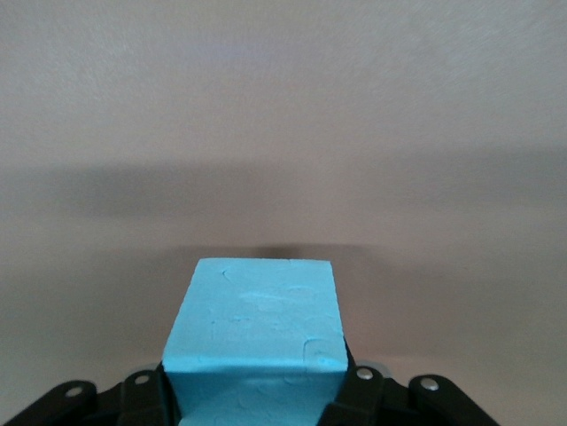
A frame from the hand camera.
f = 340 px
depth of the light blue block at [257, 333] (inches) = 5
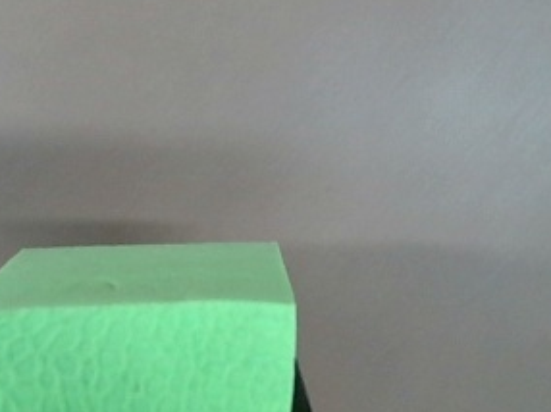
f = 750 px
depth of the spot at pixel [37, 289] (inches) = 5
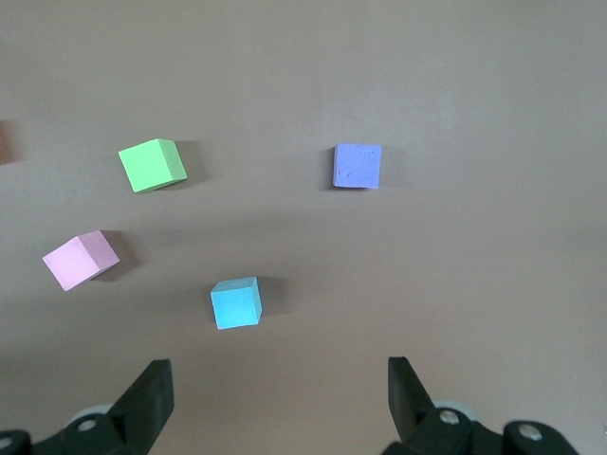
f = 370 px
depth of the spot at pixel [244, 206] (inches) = 23
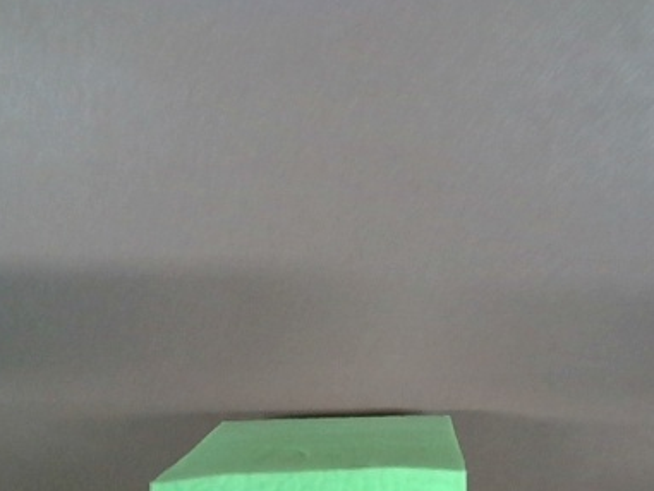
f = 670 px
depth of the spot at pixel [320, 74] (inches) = 7
